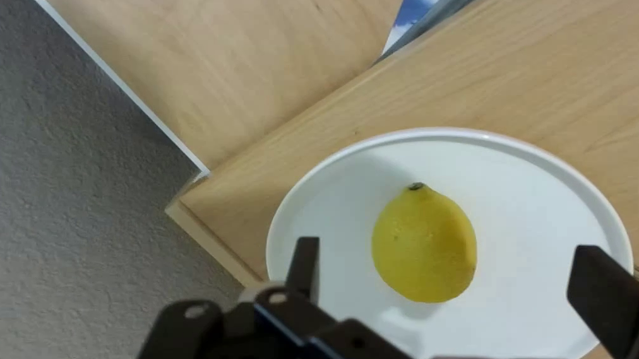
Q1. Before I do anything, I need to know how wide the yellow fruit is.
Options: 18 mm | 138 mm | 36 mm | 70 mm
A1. 70 mm

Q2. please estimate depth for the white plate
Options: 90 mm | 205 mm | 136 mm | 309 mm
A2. 309 mm

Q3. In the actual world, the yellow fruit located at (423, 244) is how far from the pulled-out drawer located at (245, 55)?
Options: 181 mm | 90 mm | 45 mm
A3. 181 mm

